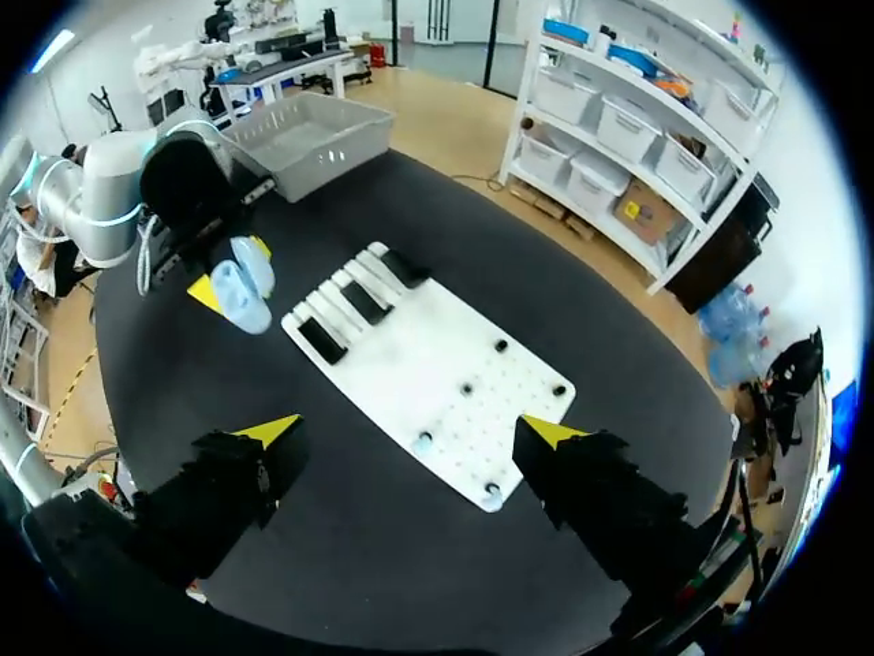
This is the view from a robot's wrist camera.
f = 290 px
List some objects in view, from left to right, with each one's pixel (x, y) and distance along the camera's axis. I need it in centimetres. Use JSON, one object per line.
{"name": "gray plastic crate", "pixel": [306, 141], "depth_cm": 50.9}
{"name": "white pegboard", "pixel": [445, 383], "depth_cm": 27.7}
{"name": "cardboard box", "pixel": [526, 193], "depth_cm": 154.5}
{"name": "white storage bin", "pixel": [540, 156], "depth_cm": 131.9}
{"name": "cardboard box", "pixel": [578, 226], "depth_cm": 142.9}
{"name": "white storage bin", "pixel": [596, 181], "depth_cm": 113.2}
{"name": "cardboard box", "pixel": [641, 208], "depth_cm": 114.9}

